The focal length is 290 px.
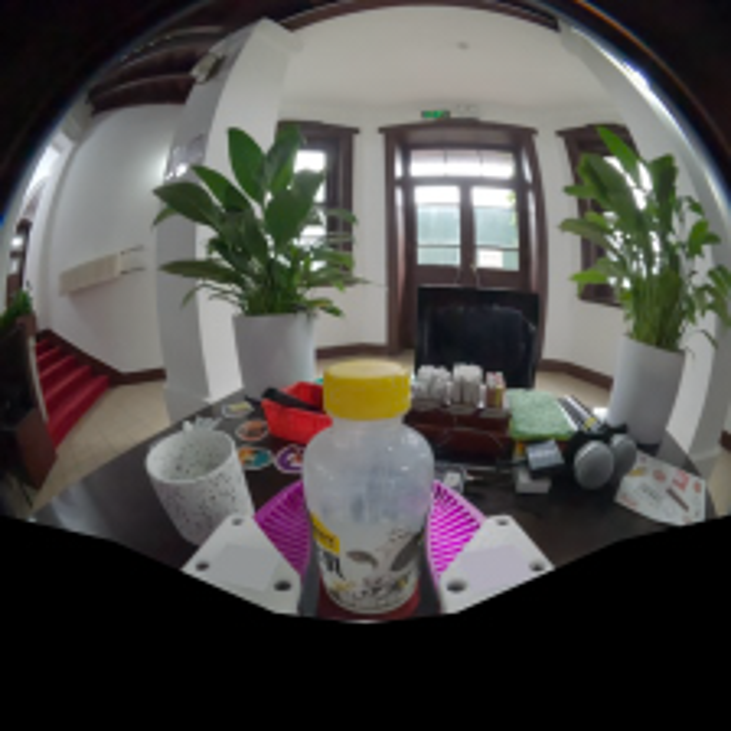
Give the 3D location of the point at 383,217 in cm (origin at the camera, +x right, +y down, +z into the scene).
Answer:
(19.9, -171.2, 300.6)

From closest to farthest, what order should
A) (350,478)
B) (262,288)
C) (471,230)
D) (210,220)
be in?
1. (350,478)
2. (210,220)
3. (262,288)
4. (471,230)

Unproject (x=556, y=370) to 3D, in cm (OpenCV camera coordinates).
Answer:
(219.0, 6.8, 276.2)

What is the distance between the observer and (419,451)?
10.6 centimetres

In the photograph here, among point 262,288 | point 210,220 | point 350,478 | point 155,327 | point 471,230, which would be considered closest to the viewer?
point 350,478

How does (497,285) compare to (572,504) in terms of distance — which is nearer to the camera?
(572,504)

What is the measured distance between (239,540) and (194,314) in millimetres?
1202

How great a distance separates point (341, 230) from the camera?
3142 mm

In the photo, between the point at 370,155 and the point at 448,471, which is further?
the point at 370,155

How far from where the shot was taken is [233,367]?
48.64 inches

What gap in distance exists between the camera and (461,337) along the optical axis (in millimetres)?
802

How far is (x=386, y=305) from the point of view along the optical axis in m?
3.316

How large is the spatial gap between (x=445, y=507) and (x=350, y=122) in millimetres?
4114

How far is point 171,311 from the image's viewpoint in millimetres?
1098

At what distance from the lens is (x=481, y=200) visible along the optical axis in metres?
2.817

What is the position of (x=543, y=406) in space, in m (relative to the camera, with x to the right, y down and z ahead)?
(0.256, 0.060, 0.352)

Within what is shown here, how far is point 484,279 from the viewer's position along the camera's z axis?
10.137ft

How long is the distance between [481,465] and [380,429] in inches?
9.65

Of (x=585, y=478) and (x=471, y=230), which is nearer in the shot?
(x=585, y=478)

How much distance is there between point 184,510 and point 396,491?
178 millimetres

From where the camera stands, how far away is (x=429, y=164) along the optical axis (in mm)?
2886

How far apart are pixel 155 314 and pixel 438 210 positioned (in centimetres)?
356.8

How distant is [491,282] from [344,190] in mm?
2068
